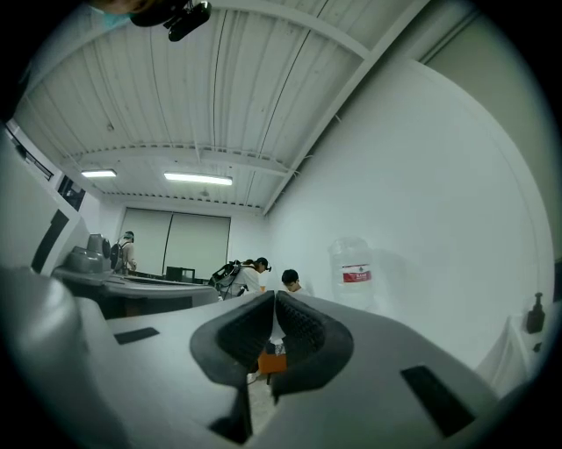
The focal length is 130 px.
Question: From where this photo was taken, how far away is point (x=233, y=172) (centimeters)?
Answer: Approximately 230.6 centimeters.

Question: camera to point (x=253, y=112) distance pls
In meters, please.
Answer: Somewhere near 1.290 meters.

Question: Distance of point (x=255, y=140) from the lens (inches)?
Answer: I'd say 66.9 inches.

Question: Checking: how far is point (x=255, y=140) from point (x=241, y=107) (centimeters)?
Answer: 52.5 centimeters or so.

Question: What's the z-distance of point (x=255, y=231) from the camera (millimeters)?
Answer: Depth: 3502 millimeters.

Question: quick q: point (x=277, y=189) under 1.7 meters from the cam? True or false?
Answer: False

